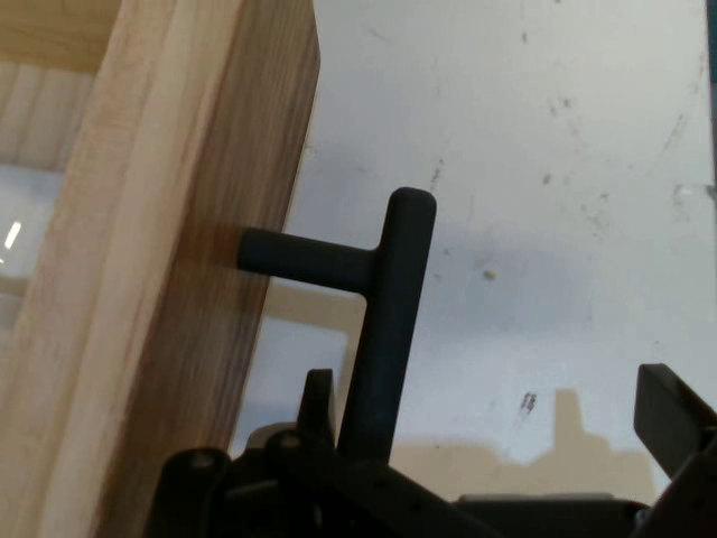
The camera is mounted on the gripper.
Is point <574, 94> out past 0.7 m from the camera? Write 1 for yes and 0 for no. 0
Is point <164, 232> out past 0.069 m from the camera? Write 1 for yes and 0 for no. 1
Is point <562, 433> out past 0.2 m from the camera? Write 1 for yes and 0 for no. 1
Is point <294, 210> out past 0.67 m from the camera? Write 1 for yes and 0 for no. 0
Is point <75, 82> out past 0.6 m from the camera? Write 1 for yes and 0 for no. 0
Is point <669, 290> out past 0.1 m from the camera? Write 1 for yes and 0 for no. 1
